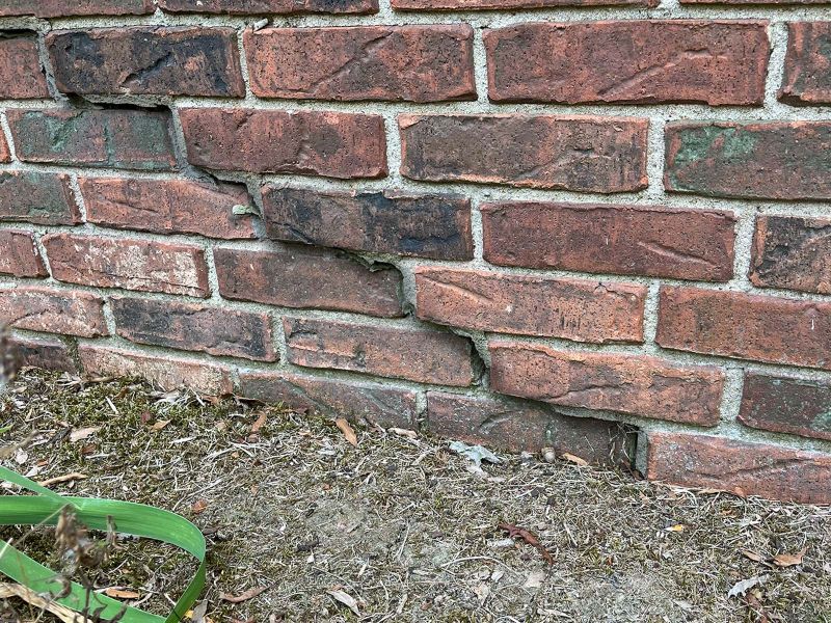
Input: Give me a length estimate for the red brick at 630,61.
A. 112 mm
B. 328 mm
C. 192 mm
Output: C
